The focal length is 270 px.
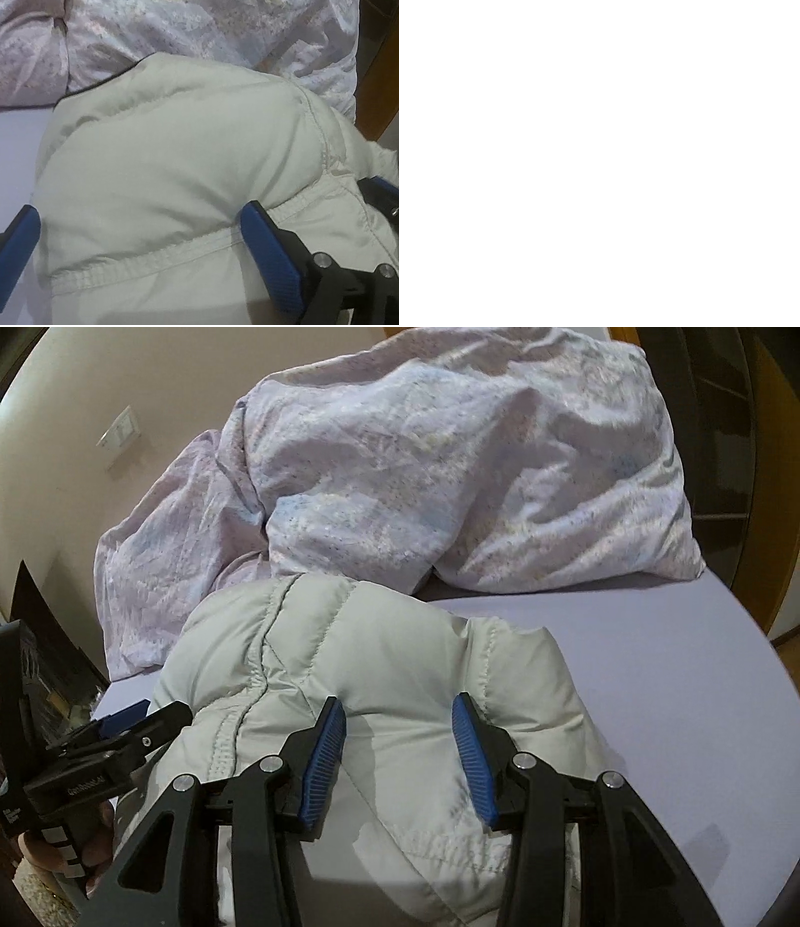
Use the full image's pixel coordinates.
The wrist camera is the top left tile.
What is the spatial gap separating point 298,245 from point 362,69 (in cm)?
165.1

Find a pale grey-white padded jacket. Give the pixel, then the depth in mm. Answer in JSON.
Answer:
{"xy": [186, 166], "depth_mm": 120}

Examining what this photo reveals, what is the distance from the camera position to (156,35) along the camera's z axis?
28.6 centimetres

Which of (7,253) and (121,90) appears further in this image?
(121,90)

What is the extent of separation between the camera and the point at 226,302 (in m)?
0.102

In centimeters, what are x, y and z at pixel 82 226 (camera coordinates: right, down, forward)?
(-5.0, 2.9, 10.7)

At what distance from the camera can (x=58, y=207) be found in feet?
0.366

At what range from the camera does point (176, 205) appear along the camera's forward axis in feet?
0.377

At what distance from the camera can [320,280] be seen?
0.072 metres

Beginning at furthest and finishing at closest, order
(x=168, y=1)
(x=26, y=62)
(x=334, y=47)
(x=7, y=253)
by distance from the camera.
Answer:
(x=334, y=47) > (x=168, y=1) > (x=26, y=62) > (x=7, y=253)

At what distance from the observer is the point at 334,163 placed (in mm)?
155

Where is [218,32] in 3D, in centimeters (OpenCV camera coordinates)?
(3.1, -17.0, 32.3)

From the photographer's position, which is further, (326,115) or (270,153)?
(326,115)

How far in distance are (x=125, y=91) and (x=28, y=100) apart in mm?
212

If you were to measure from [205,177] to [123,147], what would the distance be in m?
0.041

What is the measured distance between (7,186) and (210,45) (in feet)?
0.948

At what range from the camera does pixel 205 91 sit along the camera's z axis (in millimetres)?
142

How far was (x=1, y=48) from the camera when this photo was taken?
0.701 ft
